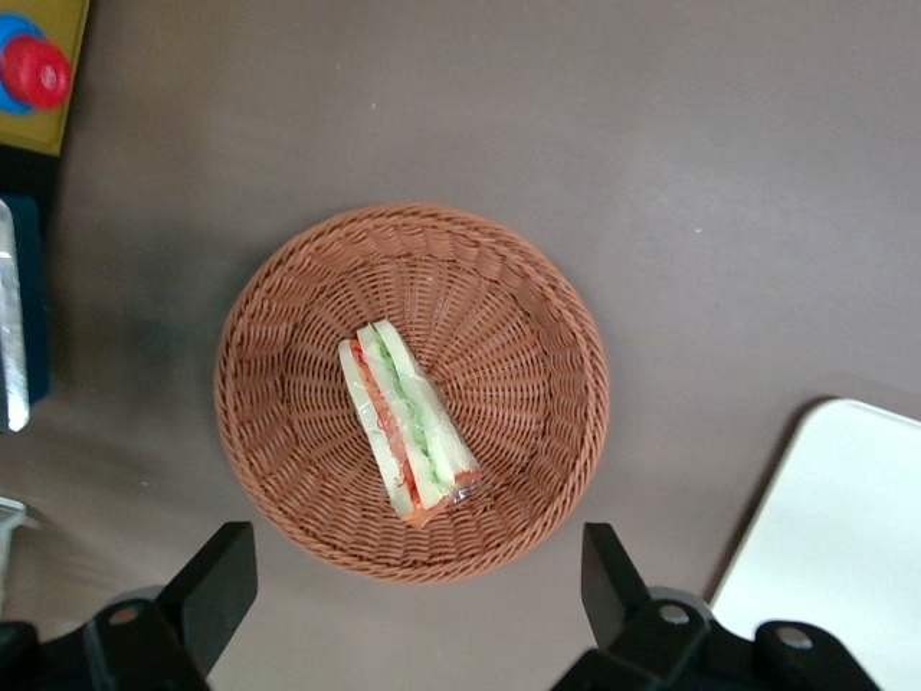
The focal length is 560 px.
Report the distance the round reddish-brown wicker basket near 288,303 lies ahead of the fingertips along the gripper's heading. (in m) Approximately 0.272 meters
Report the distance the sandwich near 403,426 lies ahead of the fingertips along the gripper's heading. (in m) Approximately 0.206 meters
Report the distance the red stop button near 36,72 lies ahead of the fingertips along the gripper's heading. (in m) Approximately 0.225 meters
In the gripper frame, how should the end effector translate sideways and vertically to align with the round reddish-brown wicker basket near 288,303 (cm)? Left: 12.0 centimeters, up: 4.6 centimeters
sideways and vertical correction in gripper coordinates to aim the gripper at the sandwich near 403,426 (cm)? Left: 2.7 centimeters, down: 3.1 centimeters
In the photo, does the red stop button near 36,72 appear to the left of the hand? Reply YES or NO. YES
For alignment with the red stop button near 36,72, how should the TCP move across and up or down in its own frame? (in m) Left: 0.256 meters, up: 0.195 meters
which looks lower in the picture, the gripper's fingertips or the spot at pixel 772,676 The spot at pixel 772,676
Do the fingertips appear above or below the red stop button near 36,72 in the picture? Below
